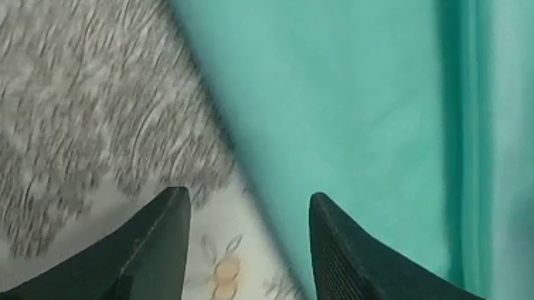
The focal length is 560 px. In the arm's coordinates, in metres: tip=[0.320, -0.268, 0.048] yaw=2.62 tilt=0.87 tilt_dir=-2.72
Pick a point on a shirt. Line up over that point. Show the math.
Shirt: pixel (374, 6)
Spot straight below the gripper: (196, 180)
Error right in the picture ~ 0.064 m
Error up in the picture ~ 0.053 m
Picture right, in the arm's axes = (cos(yaw), sin(yaw)) = (cos(2.62), sin(2.62)) = (-0.867, 0.498)
Picture up, in the arm's axes = (-sin(yaw), cos(yaw)) = (-0.498, -0.867)
Move = error right * picture right + error up * picture up = 0.064 * (-0.867, 0.498) + 0.053 * (-0.498, -0.867) = (-0.082, -0.014) m
Target = tip + move = (0.320, -0.268) + (-0.082, -0.014) = (0.238, -0.282) m
Length of the move = sqrt((-0.082)**2 + (-0.014)**2) = 0.083 m
Lined up already (within 0.02 m)? 0.083 >= 0.02, so no
